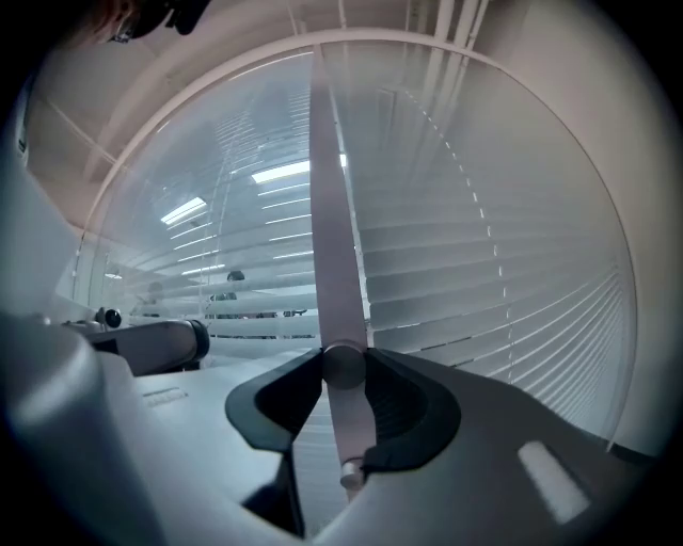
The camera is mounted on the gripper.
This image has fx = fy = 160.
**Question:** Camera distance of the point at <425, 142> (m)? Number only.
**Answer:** 0.179

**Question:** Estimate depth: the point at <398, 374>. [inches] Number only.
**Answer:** 2.6

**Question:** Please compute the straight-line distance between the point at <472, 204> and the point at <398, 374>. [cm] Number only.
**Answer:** 20.7

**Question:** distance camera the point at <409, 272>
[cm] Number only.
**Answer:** 15.2

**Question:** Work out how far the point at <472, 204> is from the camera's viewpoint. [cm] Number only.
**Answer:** 15.8

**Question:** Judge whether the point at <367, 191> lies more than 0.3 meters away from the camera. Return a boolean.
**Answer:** false

